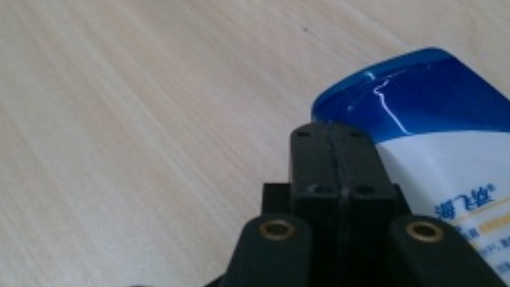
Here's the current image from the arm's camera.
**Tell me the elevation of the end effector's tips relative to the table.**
2.9 cm

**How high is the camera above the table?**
13.1 cm

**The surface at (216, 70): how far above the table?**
0.0 cm

